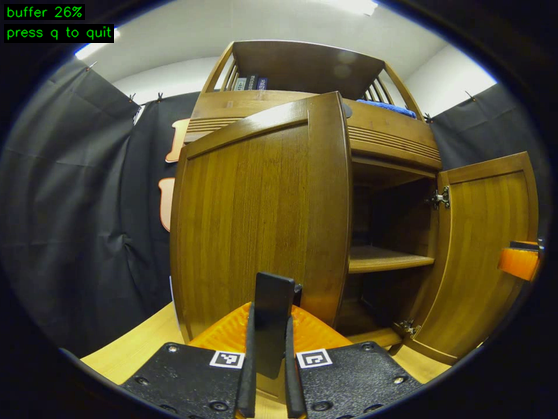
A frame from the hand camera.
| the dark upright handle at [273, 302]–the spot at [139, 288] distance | 1016 mm |
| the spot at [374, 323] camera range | 443 mm |
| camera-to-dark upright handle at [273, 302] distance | 111 mm |
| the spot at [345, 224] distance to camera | 127 mm |
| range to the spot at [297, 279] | 146 mm |
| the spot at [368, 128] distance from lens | 306 mm |
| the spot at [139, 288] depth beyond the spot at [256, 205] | 516 mm |
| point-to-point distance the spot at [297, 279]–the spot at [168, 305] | 774 mm |
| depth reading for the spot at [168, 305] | 596 mm |
